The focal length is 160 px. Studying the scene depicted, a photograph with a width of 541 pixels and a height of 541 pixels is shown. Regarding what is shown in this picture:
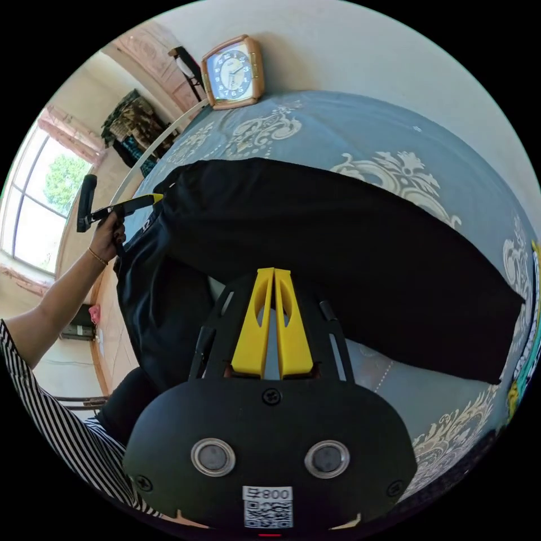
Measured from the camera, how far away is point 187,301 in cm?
23.8

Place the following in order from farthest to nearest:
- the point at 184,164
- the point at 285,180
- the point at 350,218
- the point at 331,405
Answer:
the point at 184,164 → the point at 285,180 → the point at 350,218 → the point at 331,405

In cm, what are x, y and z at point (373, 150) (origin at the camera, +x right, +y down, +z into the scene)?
(18.0, -21.9, 19.2)

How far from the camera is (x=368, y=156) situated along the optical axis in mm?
194

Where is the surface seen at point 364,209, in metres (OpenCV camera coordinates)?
(0.119, -0.083, 0.173)

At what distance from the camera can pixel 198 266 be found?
23.8cm

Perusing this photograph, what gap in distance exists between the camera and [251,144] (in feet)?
1.002

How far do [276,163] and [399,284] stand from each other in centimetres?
27.5

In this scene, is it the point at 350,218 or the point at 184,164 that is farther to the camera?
the point at 184,164

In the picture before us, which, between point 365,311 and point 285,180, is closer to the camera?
point 365,311

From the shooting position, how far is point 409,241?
5.85 inches

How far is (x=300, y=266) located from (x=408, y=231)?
0.497 ft

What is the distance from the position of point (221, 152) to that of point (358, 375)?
539 millimetres

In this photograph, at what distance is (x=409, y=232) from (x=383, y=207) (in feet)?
0.157

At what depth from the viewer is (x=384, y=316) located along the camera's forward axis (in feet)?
0.483

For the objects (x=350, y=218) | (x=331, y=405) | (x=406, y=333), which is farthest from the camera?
(x=350, y=218)

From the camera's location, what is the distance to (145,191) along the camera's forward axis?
495 millimetres

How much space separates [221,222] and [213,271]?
0.081 m

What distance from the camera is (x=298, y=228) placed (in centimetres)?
19.7

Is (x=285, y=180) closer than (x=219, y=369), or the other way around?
(x=219, y=369)

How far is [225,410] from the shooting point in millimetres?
40

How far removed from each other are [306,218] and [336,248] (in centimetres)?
5.5

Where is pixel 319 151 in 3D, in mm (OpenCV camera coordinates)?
(87, -225, 231)
